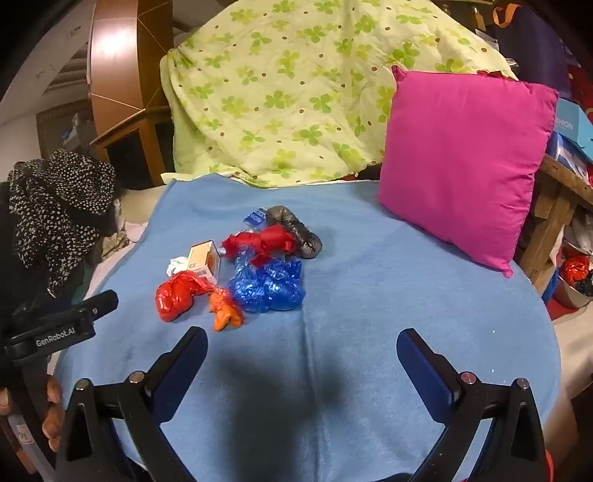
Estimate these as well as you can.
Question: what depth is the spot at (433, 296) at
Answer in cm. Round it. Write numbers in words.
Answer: thirty centimetres

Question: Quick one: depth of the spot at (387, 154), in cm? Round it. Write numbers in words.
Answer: forty-six centimetres

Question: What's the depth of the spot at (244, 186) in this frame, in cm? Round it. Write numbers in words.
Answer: seventy-one centimetres

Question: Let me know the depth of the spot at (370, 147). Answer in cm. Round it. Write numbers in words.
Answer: eighty centimetres

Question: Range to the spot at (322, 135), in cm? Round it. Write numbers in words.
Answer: eighty-three centimetres

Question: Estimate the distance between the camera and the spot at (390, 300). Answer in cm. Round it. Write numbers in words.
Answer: thirty-one centimetres

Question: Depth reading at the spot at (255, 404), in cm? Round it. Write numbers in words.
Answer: twenty-one centimetres

